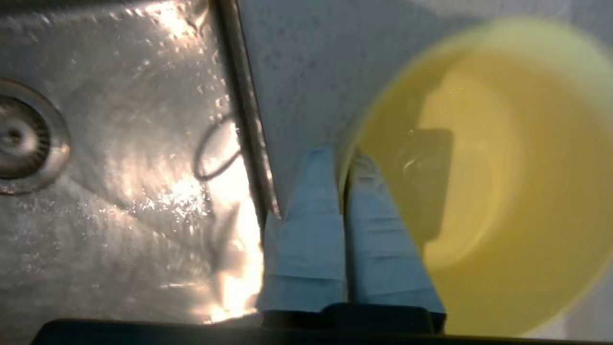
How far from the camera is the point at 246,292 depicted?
372 millimetres

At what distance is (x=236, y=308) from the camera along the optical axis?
0.372 m

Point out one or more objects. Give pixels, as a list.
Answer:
- pale-yellow bowl (483, 178)

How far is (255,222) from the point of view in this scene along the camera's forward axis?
0.361m

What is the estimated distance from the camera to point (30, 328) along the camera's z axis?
346 mm

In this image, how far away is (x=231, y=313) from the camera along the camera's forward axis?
371mm
